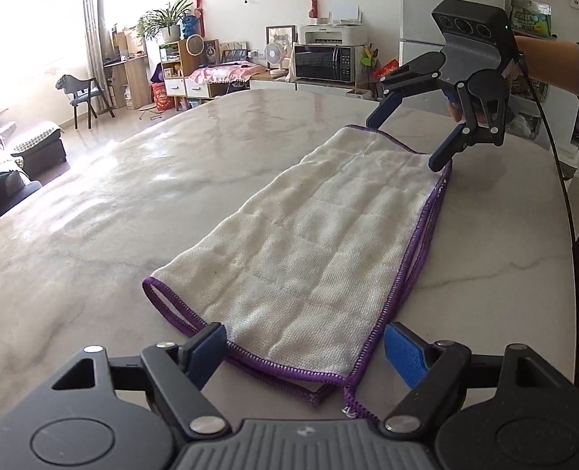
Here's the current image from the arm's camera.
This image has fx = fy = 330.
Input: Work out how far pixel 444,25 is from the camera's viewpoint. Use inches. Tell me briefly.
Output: Approximately 10.5 inches.
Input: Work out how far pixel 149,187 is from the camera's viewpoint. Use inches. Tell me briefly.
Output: Approximately 11.5 inches.
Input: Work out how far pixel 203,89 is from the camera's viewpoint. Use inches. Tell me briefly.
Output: Approximately 112.2 inches.
